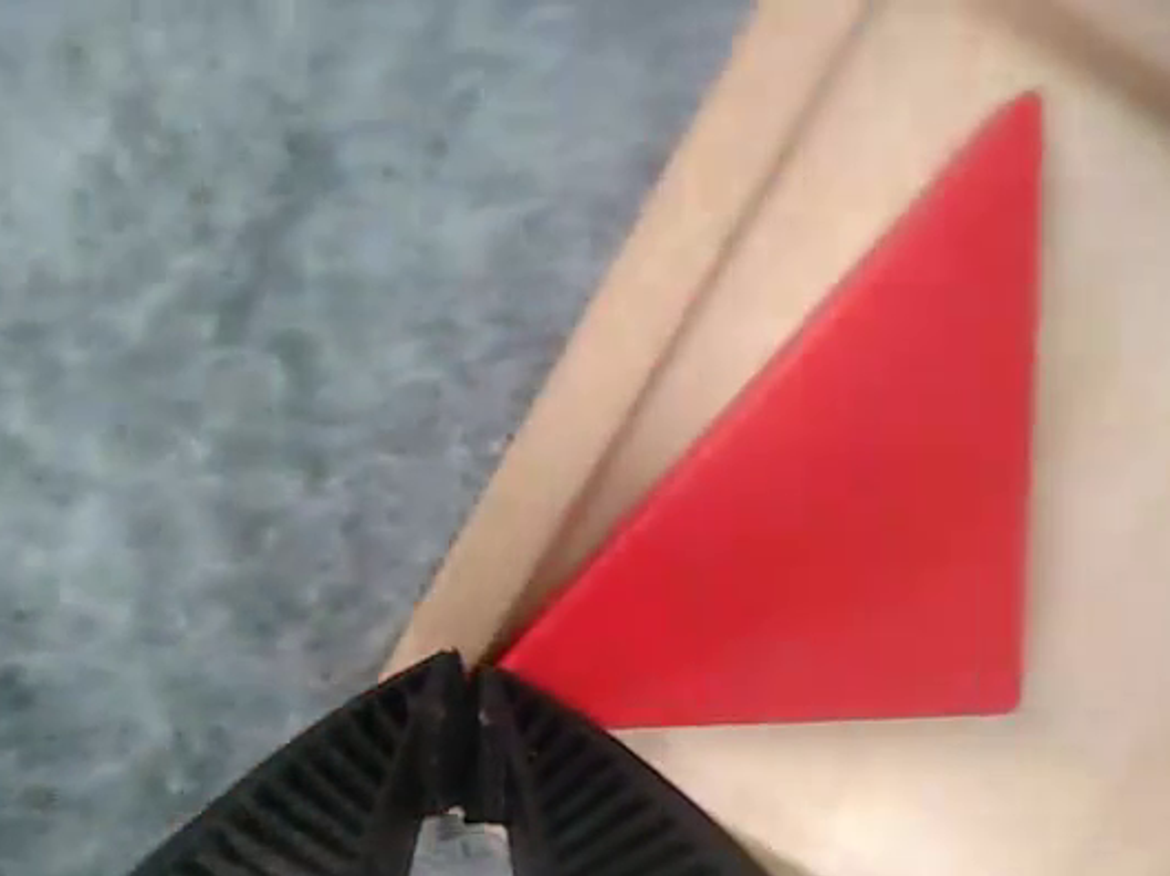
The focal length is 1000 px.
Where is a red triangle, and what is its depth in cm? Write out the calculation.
Position in the image: (821, 565)
Endpoints: (762, 373), (1023, 609)
Apparent size = √((1023 − 762)² + (609 − 373)²) = 352 px
Actual size ≈ 4.5 cm
Depth = focal length × actual size / apparent size = 1000 × 4.5 / 352 = 12.8 cm
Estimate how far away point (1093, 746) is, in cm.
13.6
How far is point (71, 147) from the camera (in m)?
0.125
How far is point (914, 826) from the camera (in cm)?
14.2
